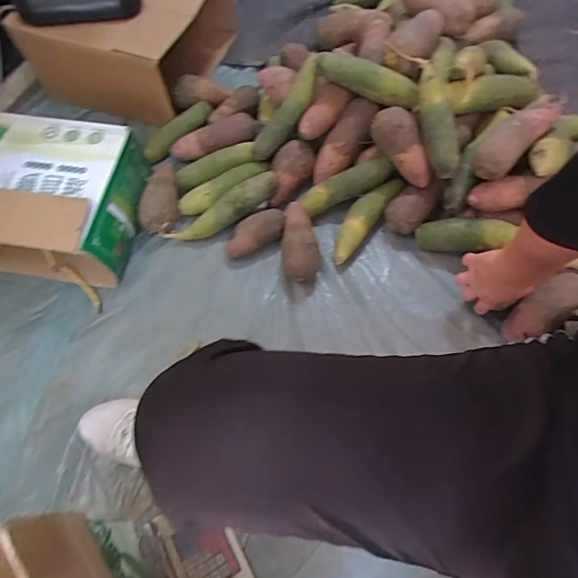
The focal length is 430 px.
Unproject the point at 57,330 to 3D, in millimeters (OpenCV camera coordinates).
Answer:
(-406, 73, 748)

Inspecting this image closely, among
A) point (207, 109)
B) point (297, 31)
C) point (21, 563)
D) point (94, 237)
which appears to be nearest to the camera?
point (21, 563)

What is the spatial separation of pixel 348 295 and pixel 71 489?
0.53 m

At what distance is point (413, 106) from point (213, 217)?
0.43 metres

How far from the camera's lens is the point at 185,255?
2.663 ft

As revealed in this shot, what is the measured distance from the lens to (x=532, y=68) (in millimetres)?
870

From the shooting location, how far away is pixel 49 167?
29.18 inches

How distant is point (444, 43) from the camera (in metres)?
0.85

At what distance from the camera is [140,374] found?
0.70 meters

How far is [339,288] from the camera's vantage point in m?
0.77

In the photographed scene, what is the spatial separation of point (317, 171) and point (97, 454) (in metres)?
0.62

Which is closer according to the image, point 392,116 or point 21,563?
point 21,563

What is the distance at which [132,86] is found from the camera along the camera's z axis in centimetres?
90.9

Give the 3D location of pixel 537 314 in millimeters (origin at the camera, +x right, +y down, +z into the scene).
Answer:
(391, 39, 670)

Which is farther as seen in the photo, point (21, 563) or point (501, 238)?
point (501, 238)

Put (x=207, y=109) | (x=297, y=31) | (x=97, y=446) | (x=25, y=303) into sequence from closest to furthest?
(x=97, y=446)
(x=25, y=303)
(x=207, y=109)
(x=297, y=31)

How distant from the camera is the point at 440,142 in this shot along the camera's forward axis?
2.279ft

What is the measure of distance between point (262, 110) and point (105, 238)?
442 millimetres

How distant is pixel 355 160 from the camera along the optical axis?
0.85 metres

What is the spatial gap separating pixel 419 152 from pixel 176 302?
0.50 metres

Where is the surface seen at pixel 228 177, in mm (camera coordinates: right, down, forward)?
(-121, -222, 850)

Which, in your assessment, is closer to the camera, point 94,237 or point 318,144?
point 94,237

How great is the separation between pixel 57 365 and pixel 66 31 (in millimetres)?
657
